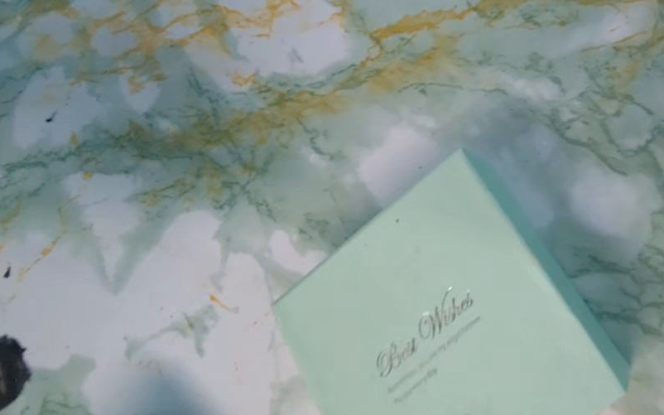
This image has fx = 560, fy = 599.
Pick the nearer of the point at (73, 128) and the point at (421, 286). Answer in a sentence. I'd say the point at (421, 286).
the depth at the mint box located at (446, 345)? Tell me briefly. 18.3 centimetres or so.
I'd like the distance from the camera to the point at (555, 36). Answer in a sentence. It's roughly 20.7 centimetres from the lens.
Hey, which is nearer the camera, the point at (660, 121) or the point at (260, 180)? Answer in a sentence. The point at (660, 121) sits closer.
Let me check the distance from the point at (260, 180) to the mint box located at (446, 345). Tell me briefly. Best guess: 12.1 centimetres.
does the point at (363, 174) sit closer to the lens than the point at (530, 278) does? nope
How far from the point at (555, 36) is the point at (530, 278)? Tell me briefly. Just about 9.7 centimetres.
